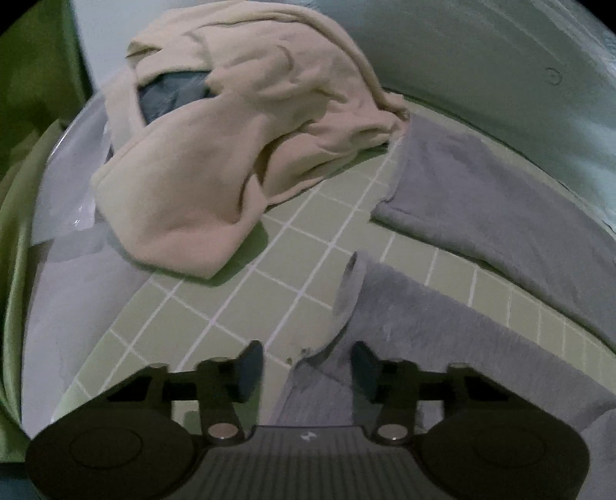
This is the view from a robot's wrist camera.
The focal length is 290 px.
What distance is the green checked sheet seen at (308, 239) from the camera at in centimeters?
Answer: 20.8 centimeters
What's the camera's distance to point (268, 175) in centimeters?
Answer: 21.0 centimeters
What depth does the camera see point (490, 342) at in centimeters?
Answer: 17.2 centimeters
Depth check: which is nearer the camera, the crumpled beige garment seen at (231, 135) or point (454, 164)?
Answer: the crumpled beige garment seen at (231, 135)
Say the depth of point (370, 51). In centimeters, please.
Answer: 34.5 centimeters
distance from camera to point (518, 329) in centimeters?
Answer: 17.8 centimeters
